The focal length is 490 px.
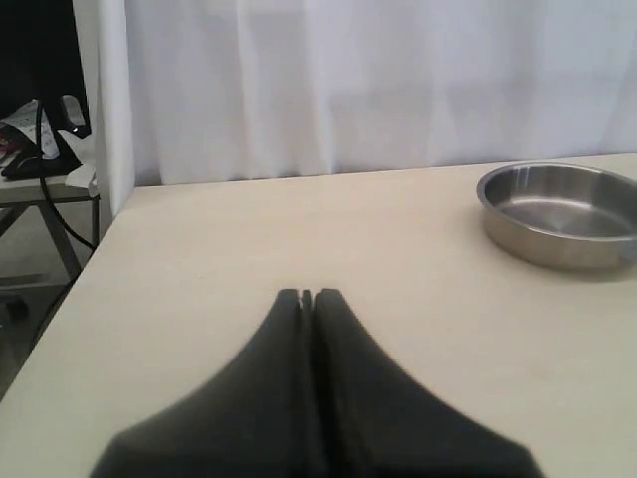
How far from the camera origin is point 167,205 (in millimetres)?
647

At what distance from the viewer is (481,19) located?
626 mm

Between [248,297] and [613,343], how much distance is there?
0.30 meters

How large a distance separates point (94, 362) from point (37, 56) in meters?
0.53

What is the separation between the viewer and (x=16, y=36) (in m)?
0.81

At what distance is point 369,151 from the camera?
708mm

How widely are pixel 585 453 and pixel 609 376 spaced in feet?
0.24

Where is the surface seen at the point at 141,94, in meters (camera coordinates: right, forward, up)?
(-0.228, 0.644, 0.160)

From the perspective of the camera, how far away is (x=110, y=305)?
459 mm

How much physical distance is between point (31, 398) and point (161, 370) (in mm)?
92

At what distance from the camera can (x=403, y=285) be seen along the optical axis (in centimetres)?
46.5

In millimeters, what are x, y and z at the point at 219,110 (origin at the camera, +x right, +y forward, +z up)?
(-130, 657, 143)

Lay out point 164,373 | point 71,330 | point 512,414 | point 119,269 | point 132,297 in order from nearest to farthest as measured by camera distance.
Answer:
point 512,414 → point 164,373 → point 71,330 → point 132,297 → point 119,269

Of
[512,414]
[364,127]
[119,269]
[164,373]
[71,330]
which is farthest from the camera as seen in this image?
[364,127]

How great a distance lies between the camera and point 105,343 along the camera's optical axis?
413 millimetres

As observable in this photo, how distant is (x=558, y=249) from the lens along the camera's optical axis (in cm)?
45.7

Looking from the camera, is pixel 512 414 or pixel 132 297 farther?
pixel 132 297

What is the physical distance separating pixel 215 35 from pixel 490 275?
426mm

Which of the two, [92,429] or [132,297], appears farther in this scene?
[132,297]

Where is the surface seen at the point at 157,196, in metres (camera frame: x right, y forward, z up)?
(-0.218, 0.674, 0.028)

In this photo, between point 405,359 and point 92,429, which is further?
point 405,359

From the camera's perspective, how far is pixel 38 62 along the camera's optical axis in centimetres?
72.6

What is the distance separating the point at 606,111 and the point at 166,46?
603 mm
